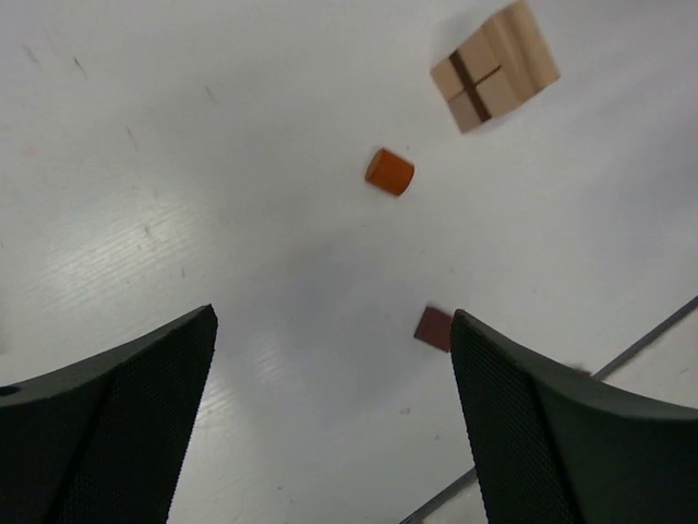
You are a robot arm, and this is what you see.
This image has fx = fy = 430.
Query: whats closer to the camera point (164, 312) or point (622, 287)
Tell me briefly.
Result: I'd say point (164, 312).
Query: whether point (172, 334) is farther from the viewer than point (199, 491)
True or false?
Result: False
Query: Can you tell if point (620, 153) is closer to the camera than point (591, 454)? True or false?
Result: False
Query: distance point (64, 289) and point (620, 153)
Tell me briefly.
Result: ~50.6 cm
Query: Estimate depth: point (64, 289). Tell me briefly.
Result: Its depth is about 29.1 cm.
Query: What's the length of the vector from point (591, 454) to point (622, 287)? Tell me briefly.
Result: Roughly 44.1 cm.
